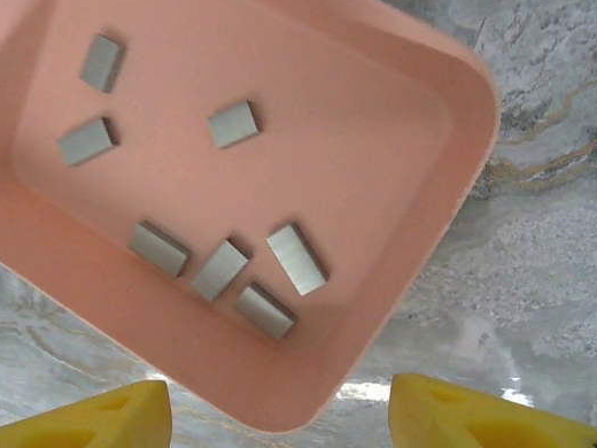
Along the gripper's pointing direction, the salmon tray at (342, 147) lies ahead of the fingertips by 9 cm.
Relative to where the gripper currently aims, the salmon tray at (342, 147) lies 2 cm to the right and 3 cm up.
